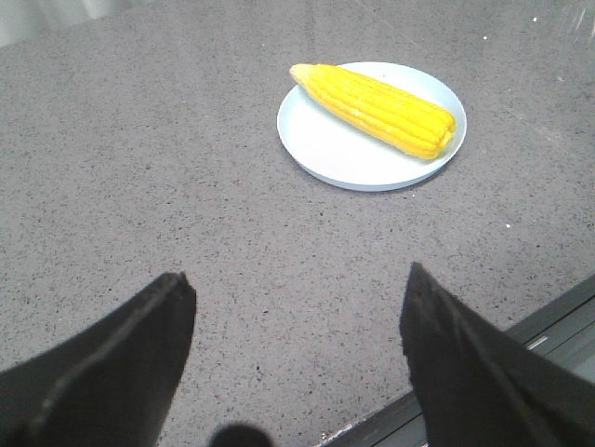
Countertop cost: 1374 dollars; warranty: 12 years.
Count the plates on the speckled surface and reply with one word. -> One
So which is further, the corn seen at x=376, y=106 or the surface at x=458, y=331? -> the corn seen at x=376, y=106
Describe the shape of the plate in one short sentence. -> The plate is round.
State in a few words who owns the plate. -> Can't tell from the photo.
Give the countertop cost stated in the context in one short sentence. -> The countertop cost is 1374 dollars.
What's the z-distance of the surface at x=243, y=47 from the camera? [millimeters] -> 580 mm
